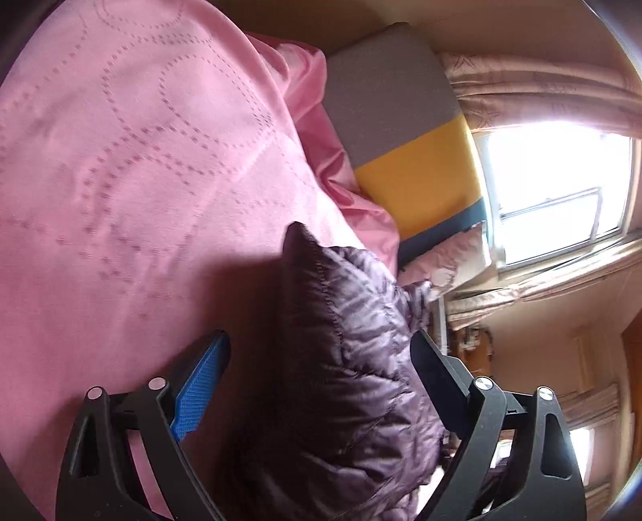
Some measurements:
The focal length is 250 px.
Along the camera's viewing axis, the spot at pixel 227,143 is 14.4 cm out.
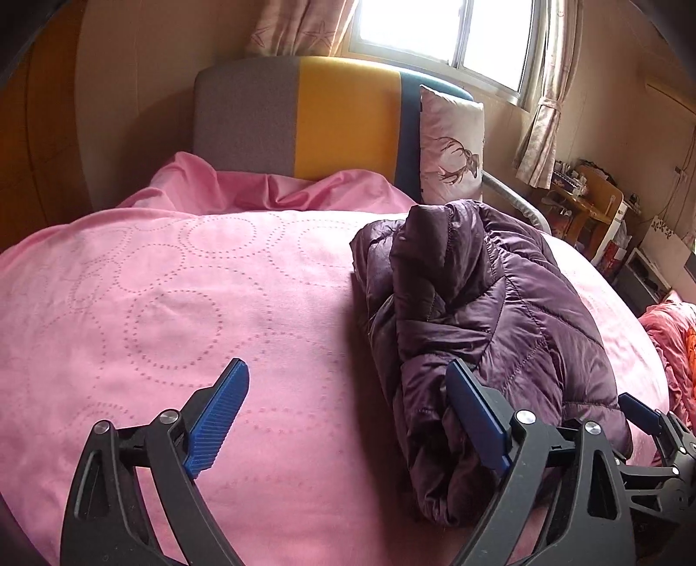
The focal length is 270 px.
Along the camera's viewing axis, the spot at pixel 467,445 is 9.1 cm out.
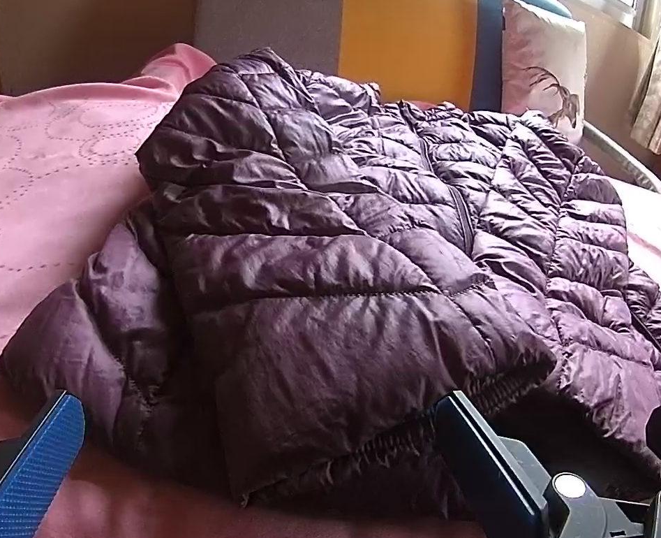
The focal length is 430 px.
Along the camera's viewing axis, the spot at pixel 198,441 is 17.0 cm out.
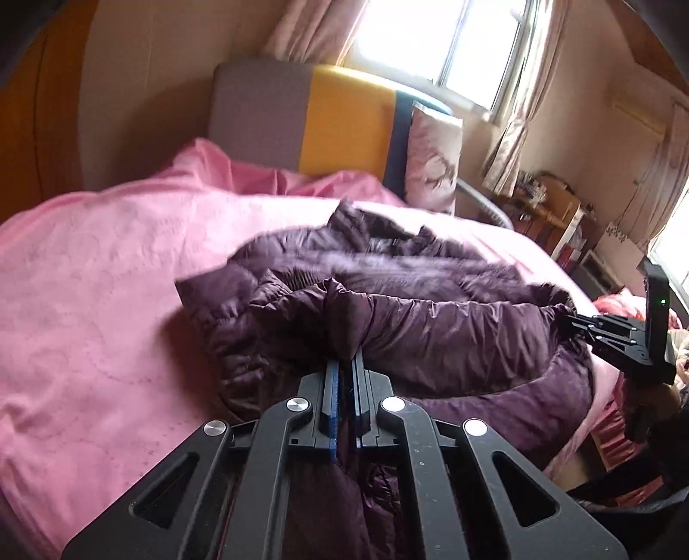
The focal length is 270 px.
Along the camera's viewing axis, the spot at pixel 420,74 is 109.7 cm out.
